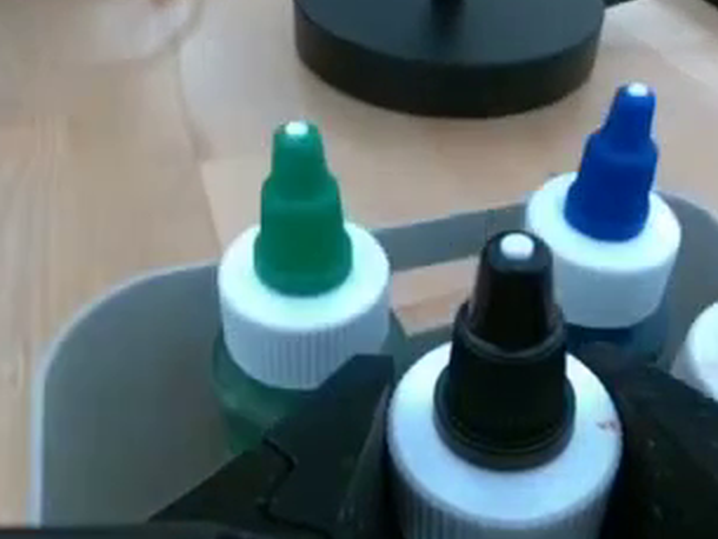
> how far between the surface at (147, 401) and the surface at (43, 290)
131 millimeters
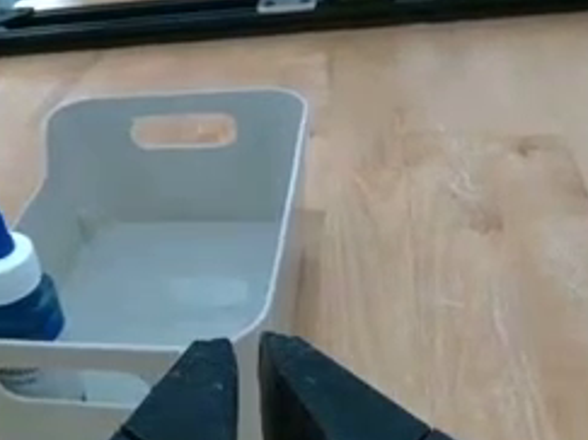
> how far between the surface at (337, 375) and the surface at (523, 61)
573 millimeters
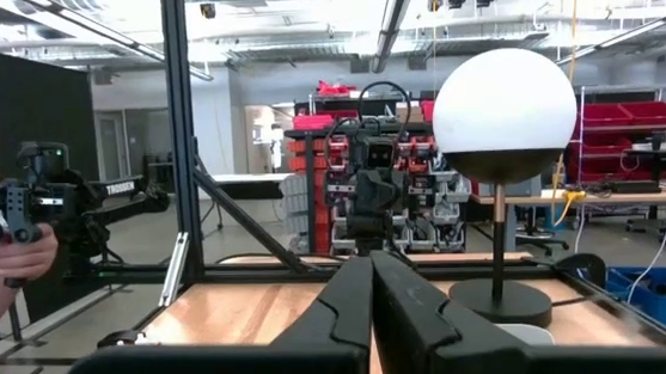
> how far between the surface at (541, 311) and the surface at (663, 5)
5446 millimeters
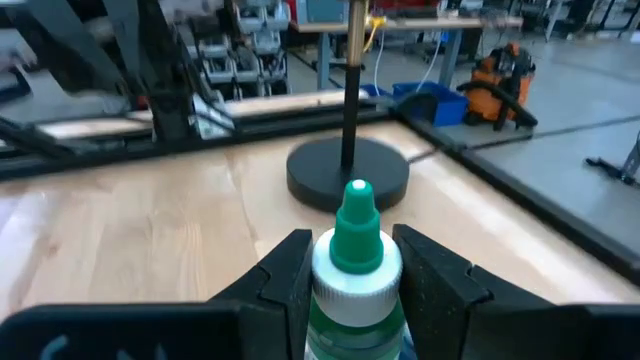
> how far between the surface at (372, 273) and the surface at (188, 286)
239 millimeters
